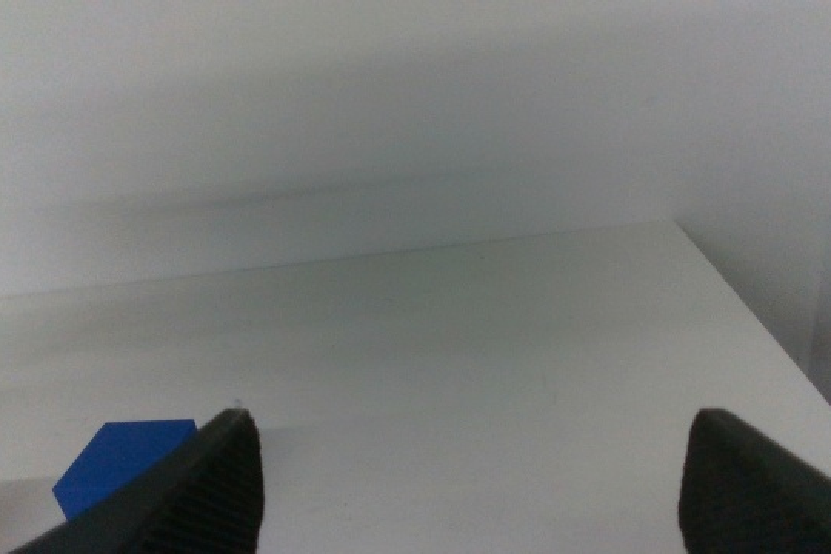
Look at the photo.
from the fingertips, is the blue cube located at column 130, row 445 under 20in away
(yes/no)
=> yes
